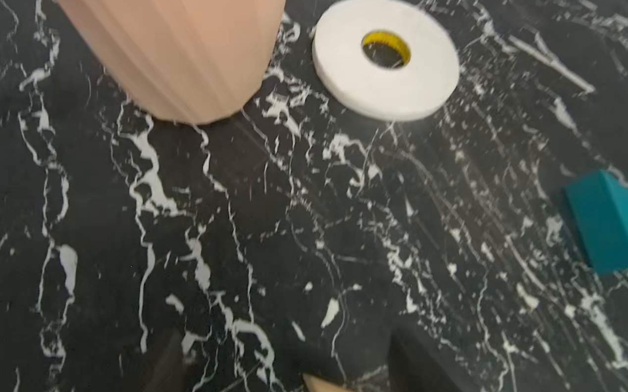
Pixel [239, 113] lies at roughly 23.4 cm from the camera.
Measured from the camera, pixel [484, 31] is 30.6 cm away.
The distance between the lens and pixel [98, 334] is 17.3 cm.
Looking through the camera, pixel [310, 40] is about 27.1 cm away.
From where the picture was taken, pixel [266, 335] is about 18.7 cm away.
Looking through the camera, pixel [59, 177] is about 19.7 cm away.
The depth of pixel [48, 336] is 16.8 cm.
